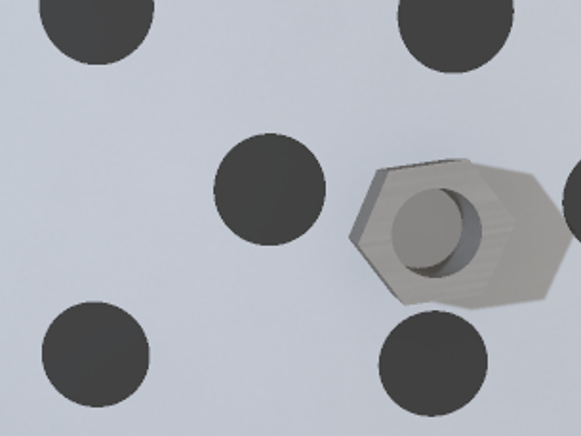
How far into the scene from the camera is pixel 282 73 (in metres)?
0.125

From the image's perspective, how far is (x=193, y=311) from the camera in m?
0.127

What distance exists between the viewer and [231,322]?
0.128 m

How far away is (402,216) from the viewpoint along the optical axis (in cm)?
12.8

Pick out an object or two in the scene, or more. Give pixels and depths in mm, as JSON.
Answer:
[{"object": "nut", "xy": [471, 246], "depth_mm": 123}]
